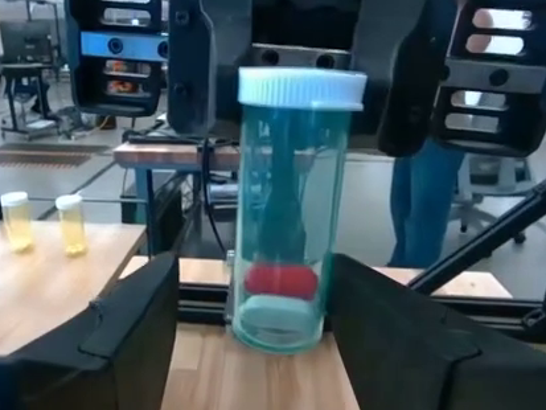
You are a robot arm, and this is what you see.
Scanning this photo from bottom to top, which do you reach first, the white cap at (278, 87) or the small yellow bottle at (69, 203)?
the small yellow bottle
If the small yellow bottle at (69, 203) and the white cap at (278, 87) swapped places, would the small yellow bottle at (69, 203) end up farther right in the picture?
yes
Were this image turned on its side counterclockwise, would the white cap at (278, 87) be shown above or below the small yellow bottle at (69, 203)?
above
